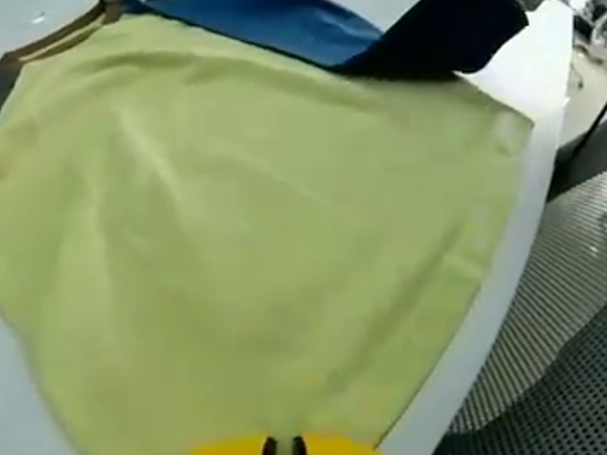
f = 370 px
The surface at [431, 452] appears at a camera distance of 5 inches.
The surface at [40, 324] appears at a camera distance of 5 inches.
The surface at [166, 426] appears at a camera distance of 4 inches.
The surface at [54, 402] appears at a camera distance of 4 inches.
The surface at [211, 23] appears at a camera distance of 11 inches.
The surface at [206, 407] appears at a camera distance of 4 inches.
